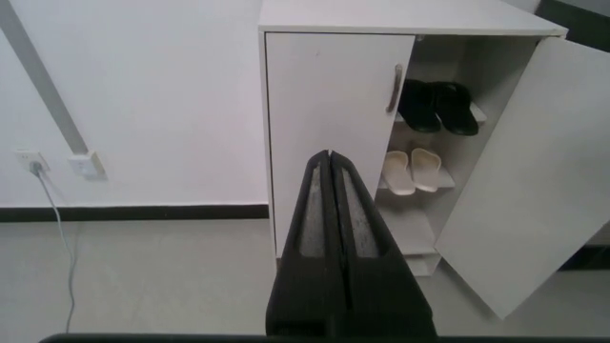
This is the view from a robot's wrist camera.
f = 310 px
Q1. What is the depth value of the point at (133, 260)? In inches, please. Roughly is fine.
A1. 36 inches

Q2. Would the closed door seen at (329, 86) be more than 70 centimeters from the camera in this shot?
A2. no

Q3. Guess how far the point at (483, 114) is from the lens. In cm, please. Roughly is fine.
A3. 64 centimeters

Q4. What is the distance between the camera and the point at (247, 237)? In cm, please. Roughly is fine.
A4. 100 centimeters

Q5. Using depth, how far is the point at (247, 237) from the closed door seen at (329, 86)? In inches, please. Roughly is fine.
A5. 25 inches

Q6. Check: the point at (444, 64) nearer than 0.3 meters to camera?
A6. no

